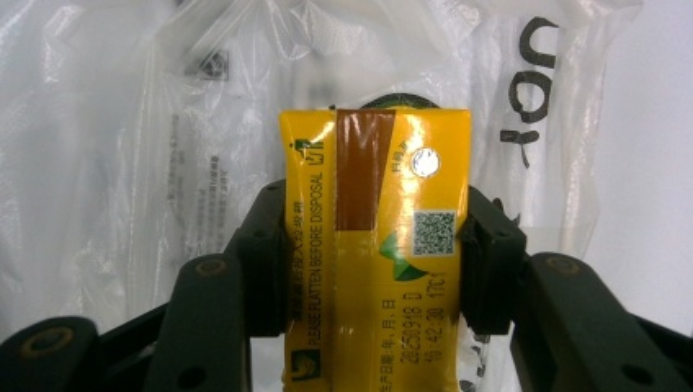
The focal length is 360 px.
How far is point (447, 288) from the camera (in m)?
0.079
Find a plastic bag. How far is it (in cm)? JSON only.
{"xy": [532, 80], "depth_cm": 18.2}
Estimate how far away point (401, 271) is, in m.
0.078
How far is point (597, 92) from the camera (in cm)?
13.4
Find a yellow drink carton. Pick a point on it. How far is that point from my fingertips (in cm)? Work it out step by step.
Where the fingertips would meet: pixel (373, 216), depth ≈ 11.2 cm
Yellow drink carton: pixel (376, 245), depth ≈ 7.7 cm
Forward = object depth − fingertip depth = 7.7 − 11.2 = -3.5 cm
Right of the fingertips ≈ -0.2 cm
Down from the fingertips ≈ 0.4 cm
Total distance = √(forward² + right² + down²) = √((-3.5)² + (-0.2)² + 0.4²) = 3.5 cm
